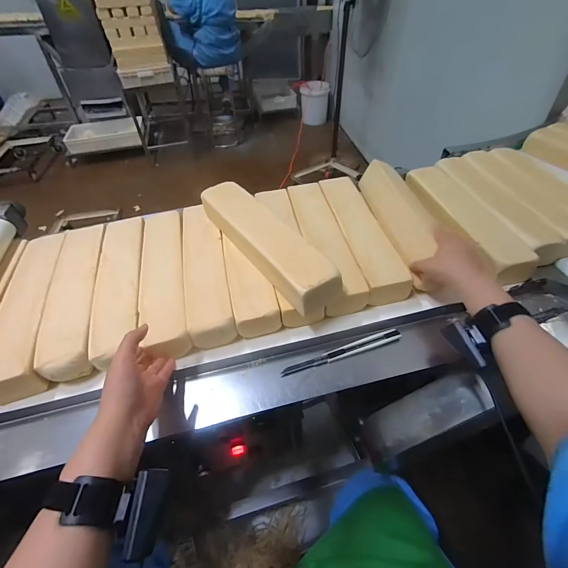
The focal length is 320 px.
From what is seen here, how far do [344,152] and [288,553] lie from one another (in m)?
2.23

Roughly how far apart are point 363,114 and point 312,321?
2.28 m

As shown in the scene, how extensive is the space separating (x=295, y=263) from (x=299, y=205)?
236 millimetres

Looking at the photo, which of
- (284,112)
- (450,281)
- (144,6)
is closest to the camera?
(450,281)

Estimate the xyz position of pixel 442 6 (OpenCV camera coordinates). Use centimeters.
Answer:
(62.5, -109.2, 123.2)

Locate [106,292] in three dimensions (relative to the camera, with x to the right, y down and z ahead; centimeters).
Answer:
(-29.8, 1.3, 55.3)

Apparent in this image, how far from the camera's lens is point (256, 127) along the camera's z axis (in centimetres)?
268.4

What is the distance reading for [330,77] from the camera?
2398mm

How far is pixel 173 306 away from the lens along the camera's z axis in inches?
20.66

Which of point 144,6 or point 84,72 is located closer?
point 144,6

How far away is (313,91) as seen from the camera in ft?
8.12

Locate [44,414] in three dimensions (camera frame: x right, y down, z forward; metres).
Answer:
(-0.338, 0.184, 0.473)

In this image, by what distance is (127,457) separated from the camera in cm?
32.5

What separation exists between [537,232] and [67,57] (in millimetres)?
2782

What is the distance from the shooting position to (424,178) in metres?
0.70

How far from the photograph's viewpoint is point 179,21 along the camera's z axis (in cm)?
200.3

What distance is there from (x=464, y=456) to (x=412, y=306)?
31.4 cm

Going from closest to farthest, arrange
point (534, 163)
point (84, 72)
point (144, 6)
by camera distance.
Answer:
1. point (534, 163)
2. point (144, 6)
3. point (84, 72)

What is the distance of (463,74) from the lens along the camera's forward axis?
1.31 metres

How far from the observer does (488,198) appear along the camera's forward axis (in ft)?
2.15

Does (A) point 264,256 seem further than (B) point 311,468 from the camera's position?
No

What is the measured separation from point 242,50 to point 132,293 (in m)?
2.38
